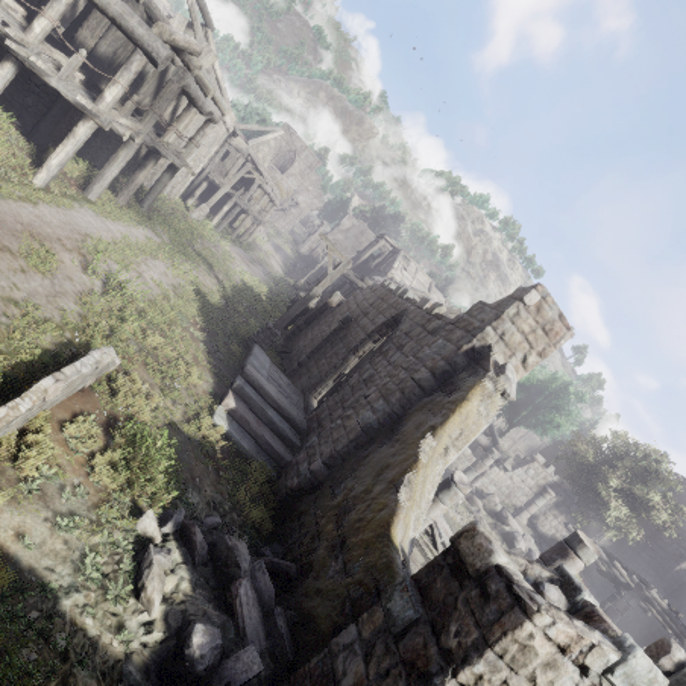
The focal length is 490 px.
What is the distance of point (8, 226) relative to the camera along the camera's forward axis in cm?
883

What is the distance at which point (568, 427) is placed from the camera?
4091 centimetres

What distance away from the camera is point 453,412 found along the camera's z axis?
8.88m

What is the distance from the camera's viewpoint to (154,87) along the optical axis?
16.9 m

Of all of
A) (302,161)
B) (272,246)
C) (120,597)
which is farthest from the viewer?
(272,246)

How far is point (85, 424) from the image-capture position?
7.07 metres

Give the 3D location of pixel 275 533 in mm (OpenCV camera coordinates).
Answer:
(-1389, 3758, 9764)

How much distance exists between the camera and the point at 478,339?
32.2 ft

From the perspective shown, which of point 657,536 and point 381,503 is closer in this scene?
point 381,503

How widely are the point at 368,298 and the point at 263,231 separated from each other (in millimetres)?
44064

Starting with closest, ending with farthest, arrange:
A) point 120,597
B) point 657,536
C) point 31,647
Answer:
1. point 31,647
2. point 120,597
3. point 657,536

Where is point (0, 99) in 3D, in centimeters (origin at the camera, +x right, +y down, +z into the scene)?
(-1037, -739, 1331)

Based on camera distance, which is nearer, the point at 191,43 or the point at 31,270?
the point at 31,270

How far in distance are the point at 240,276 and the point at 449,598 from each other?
22.3 metres

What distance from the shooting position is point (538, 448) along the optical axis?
196 ft

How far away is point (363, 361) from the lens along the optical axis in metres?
15.4

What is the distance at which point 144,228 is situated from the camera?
1616 centimetres

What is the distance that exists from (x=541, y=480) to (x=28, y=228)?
26761 mm

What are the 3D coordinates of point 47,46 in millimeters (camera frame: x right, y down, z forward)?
(-8018, -8070, 11997)

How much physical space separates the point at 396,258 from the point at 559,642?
4556 centimetres

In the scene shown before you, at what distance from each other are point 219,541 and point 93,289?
19.4 feet

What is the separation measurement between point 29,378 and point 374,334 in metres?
10.5

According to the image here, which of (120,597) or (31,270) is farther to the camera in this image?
(31,270)
